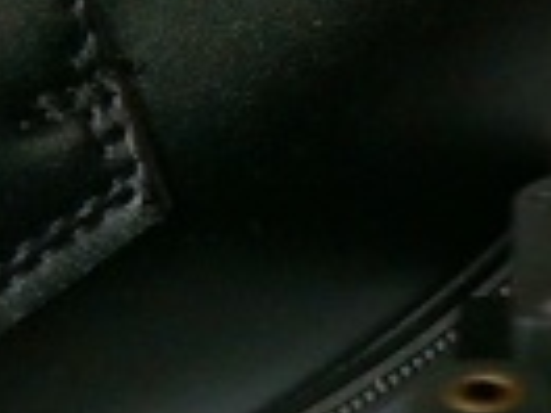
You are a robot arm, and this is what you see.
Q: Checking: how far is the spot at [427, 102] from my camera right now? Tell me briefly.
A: Roughly 93 millimetres.
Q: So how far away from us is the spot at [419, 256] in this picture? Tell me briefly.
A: It's roughly 100 millimetres from the lens.
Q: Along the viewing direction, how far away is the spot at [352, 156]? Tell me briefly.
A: Maybe 92 millimetres.
